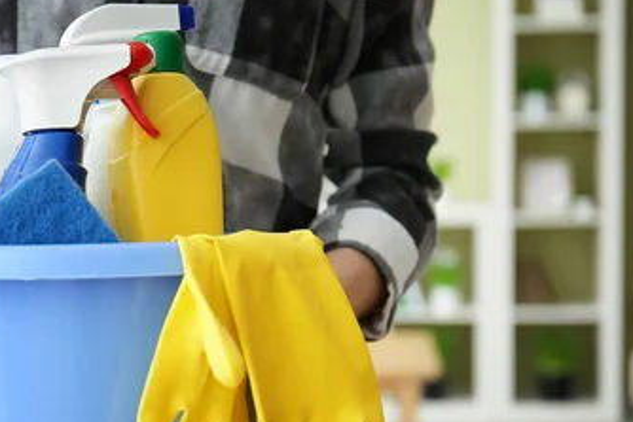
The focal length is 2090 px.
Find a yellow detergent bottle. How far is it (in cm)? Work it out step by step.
Location: (167, 158)
Edge pixels: (165, 241), (167, 31)
Apparent size = √((167 − 165)² + (241 − 31)²) = 210 px
True size ≈ 16.3 cm
Distance from the camera = focal length × true size ÷ apparent size = 2090 × 16.3 ÷ 210 = 162.2 cm
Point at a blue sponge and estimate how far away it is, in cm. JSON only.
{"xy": [38, 214], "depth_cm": 150.2}
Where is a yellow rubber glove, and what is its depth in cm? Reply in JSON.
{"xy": [306, 398], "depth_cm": 150.1}
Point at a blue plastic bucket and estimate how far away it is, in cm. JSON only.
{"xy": [27, 366], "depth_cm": 149.4}
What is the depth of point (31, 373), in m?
1.50
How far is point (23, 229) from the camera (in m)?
1.51
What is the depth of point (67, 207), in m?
1.50
